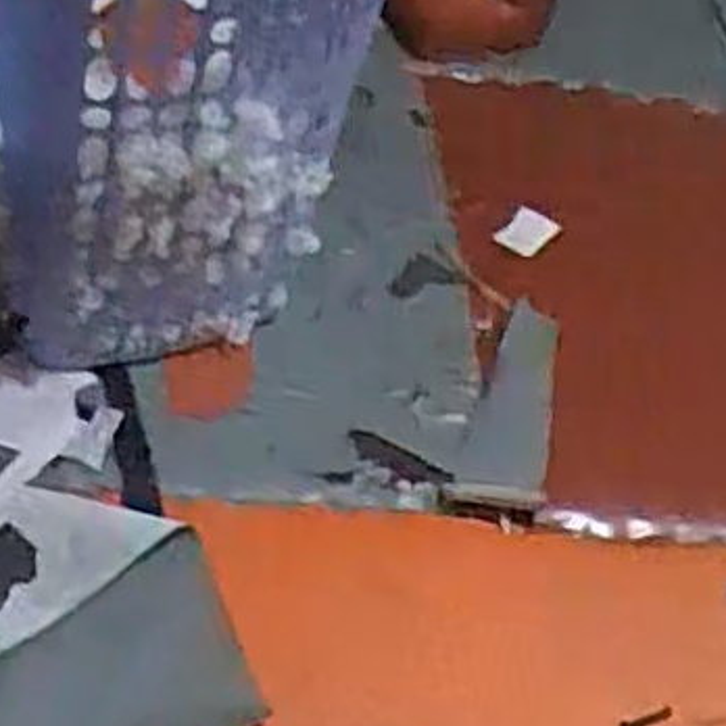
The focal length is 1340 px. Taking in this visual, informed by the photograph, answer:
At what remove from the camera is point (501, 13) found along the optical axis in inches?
59.74

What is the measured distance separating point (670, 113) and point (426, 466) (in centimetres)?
62.6

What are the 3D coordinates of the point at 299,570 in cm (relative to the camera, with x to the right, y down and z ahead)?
(-4.8, 15.7, 102.4)

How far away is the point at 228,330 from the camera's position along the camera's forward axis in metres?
1.13

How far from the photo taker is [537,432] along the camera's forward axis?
122.6cm

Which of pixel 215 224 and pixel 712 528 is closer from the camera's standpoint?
pixel 215 224

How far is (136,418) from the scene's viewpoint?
1084mm

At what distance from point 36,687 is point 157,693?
0.08m

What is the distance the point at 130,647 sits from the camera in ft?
3.08

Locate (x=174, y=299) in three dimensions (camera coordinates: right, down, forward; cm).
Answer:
(-14.9, -5.0, 105.2)

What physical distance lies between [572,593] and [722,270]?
57.8 centimetres

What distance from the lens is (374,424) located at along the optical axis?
1.14m

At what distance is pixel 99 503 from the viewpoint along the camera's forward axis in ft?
3.30

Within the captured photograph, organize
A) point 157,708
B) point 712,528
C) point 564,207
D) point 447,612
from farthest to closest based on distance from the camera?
point 564,207, point 712,528, point 447,612, point 157,708

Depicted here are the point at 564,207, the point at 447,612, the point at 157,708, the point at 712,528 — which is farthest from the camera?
the point at 564,207

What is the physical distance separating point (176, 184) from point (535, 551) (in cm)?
40.1

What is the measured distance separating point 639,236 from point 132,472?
2.294 feet

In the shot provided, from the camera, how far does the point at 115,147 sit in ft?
3.05

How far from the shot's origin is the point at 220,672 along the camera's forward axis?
93.3 cm

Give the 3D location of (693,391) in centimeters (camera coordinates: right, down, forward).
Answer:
(37.7, 3.1, 153.6)

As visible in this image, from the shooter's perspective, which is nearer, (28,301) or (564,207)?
(28,301)

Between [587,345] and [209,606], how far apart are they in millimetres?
750

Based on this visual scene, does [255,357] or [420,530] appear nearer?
[420,530]
